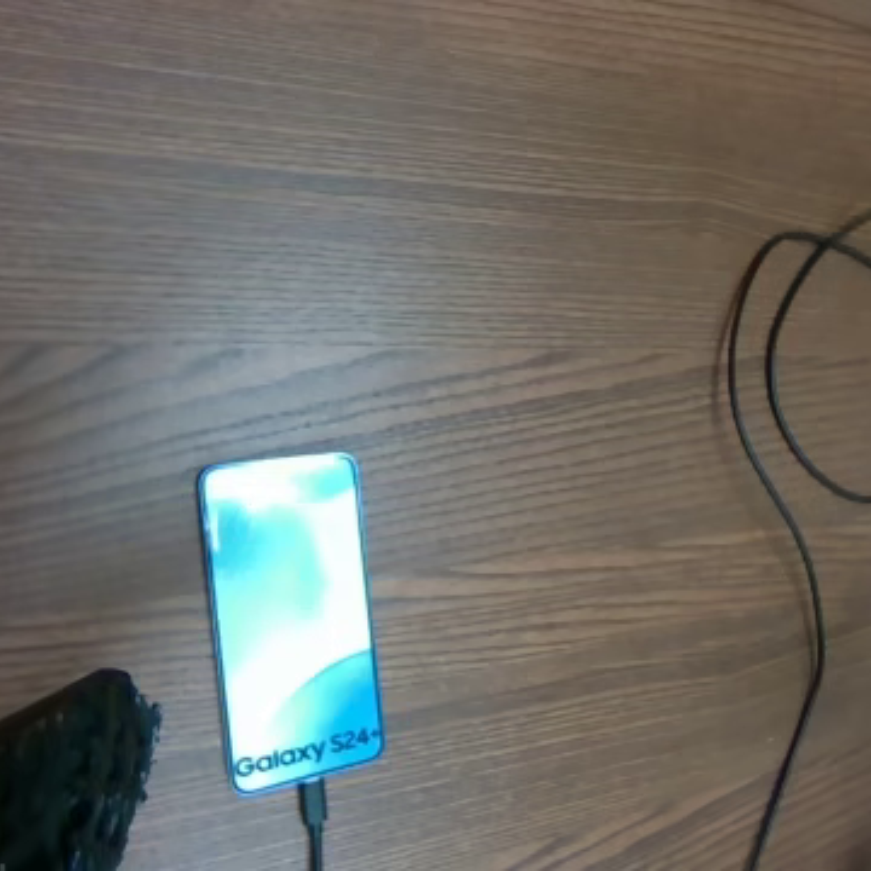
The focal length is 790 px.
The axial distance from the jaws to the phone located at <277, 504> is 26cm.
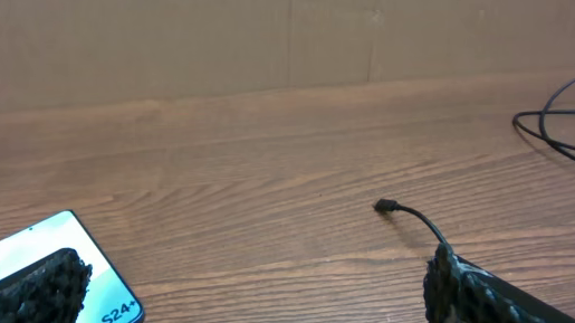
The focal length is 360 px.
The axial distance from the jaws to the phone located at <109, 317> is 10cm.
